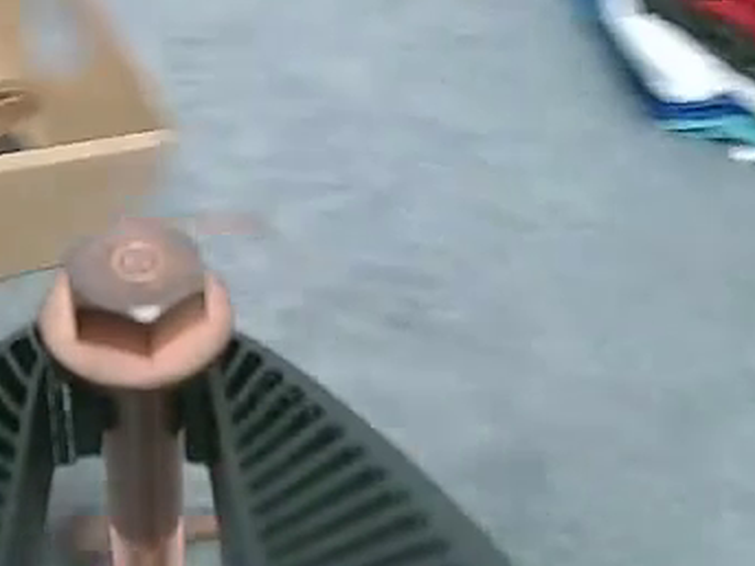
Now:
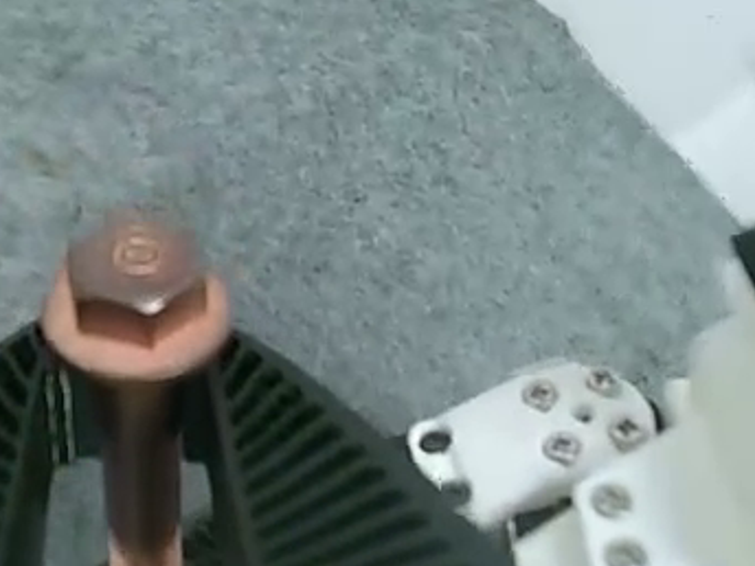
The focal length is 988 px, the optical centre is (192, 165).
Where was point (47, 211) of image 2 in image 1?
hidden
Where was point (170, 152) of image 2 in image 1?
[502, 421]
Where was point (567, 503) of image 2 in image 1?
out of view
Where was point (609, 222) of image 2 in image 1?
out of view
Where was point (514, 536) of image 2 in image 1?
out of view
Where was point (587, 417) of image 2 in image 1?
out of view
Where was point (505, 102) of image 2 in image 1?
out of view
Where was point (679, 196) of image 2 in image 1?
out of view
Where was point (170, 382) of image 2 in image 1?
on the gripper
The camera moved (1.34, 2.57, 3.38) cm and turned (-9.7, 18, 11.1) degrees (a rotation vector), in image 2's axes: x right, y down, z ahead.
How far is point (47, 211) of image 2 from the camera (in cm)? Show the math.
Same point in image 1: hidden, so can't triangulate
Depth ≈ 36.6 cm
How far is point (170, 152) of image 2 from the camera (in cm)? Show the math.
Same point in image 1: (502, 421)
Lens distortion: small
Corrected for the turn = (502, 421) rotated by (9.7, -18, -11.1) degrees = (204, 210)
Shift in y = 210 − 152 = 58 px
Pixels from centre = 210 − 165 = 45 px
Depth = (focal length × move down − pixels from centre × move ahead) / shift = (988 × 2.57 − 45 × 3.38) / 58 = (2539.16 − 152.1) / 58 = 2387.06 / 58 = 41.2 cm
